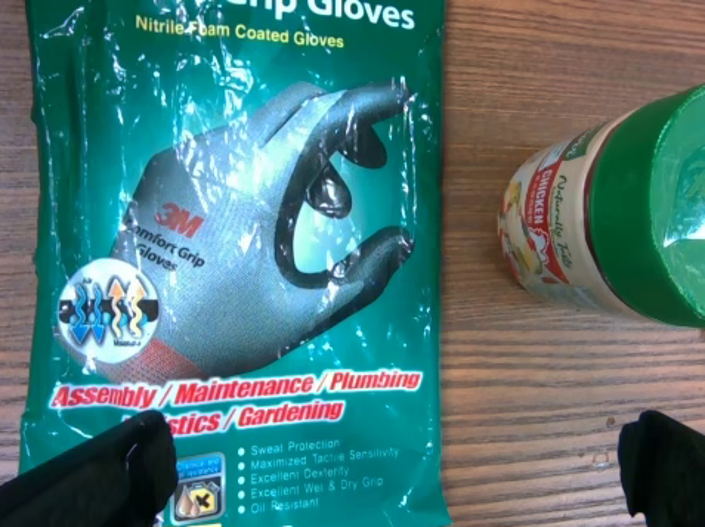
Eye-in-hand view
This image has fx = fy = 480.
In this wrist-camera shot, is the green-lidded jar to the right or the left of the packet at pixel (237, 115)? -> Right.
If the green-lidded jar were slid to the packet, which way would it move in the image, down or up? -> Up.
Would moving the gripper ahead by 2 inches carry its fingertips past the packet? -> No.
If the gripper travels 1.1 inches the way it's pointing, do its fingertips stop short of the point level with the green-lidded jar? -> Yes.
